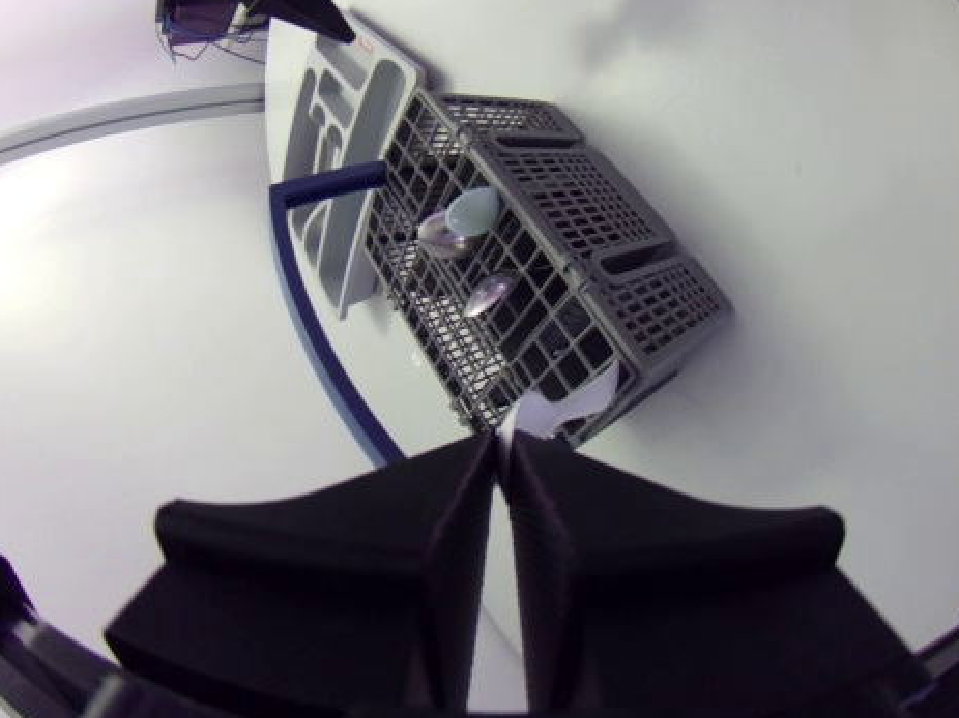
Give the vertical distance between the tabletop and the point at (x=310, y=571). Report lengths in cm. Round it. Its height is 28 centimetres.
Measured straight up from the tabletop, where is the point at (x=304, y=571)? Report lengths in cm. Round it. It's 28 centimetres up.
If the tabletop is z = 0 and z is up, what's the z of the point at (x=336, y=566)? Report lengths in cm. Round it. Its height is 27 centimetres.
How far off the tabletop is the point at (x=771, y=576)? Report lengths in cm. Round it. It's 24 centimetres up.
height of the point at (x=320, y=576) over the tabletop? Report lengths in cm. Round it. Its height is 28 centimetres.
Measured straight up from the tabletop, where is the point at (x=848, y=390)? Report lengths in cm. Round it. Its height is 0 centimetres.
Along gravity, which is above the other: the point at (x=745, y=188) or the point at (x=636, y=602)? The point at (x=636, y=602) is higher.
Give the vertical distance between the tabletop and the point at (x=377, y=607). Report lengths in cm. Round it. It's 27 centimetres up.
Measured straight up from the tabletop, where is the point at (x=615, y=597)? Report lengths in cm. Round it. Its height is 26 centimetres.
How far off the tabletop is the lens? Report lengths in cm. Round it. The camera is at 28 centimetres.
